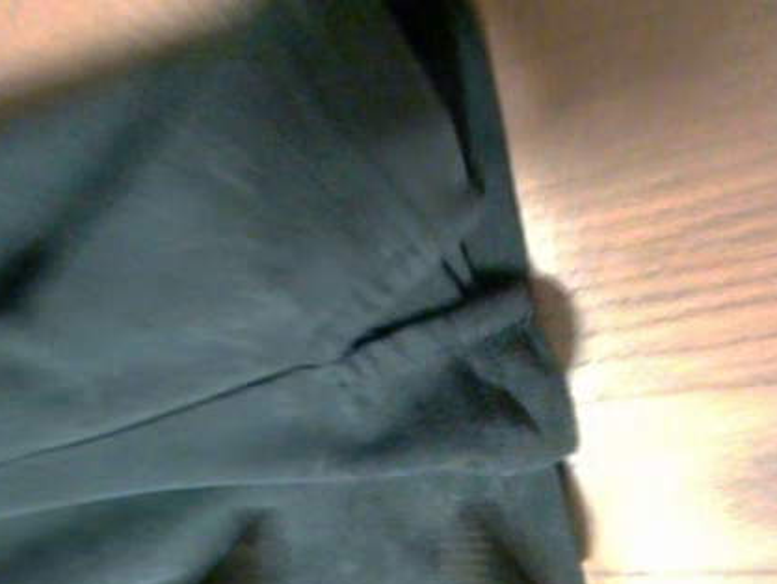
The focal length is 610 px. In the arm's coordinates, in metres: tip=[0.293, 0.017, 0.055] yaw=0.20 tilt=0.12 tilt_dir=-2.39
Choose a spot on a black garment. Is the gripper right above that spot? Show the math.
Black garment: pixel (157, 322)
Going straight down, the gripper lands at: (390, 343)
Gap right in the image: about -0.062 m
Gap up in the image: about 0.002 m
Image right, in the arm's axes = (cos(yaw), sin(yaw)) = (cos(0.20), sin(0.20)) = (0.980, 0.199)
Image up, in the arm's axes = (-sin(yaw), cos(yaw)) = (-0.199, 0.980)
Move = gap right * image right + gap up * image up = -0.062 * (0.980, 0.199) + 0.002 * (-0.199, 0.980) = (-0.061, -0.010) m
New position = tip + move = (0.293, 0.017) + (-0.061, -0.010) = (0.232, 0.007) m
Length of the move = sqrt((-0.061)^2 + (-0.010)^2) = 0.062 m
Lined up (within 0.02 m)? 0.062 >= 0.02, so no
